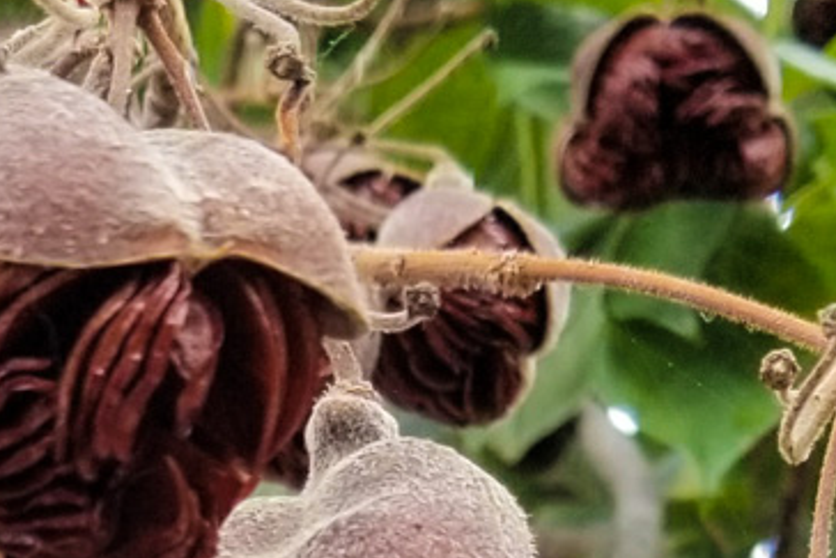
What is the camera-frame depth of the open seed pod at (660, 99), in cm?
50.6
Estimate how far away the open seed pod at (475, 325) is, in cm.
42.2
